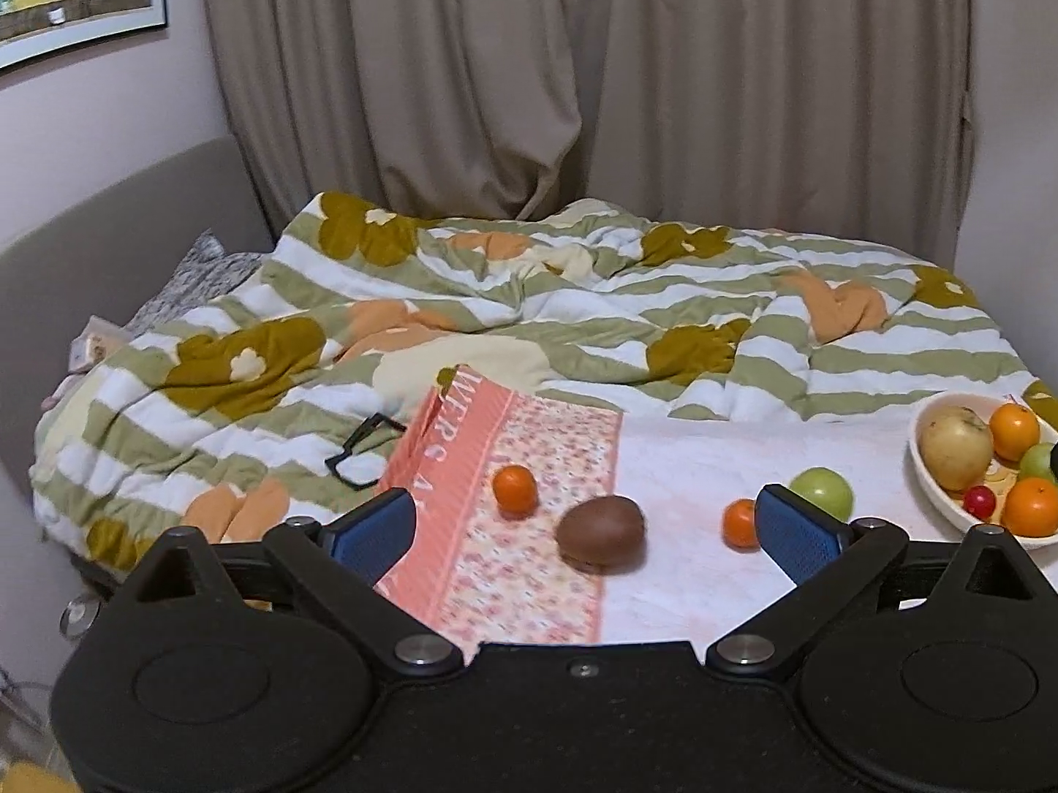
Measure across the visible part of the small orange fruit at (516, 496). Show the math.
True size ~ 4.1 cm
Edge pixels: (508, 465), (521, 516)
Size in the image = sqrt((521 - 508)**2 + (516 - 465)**2) = 53 px
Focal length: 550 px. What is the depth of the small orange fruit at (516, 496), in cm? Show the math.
Depth = focal length * true size / size in the image = 550 * 4.1 / 53 = 42.5 cm
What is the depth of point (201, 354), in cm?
80.6
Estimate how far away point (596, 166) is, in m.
1.43
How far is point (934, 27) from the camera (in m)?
1.04
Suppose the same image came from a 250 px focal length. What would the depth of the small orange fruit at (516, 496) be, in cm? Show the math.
Depth = focal length * true size / size in the image = 250 * 4.1 / 53 = 19.3 cm
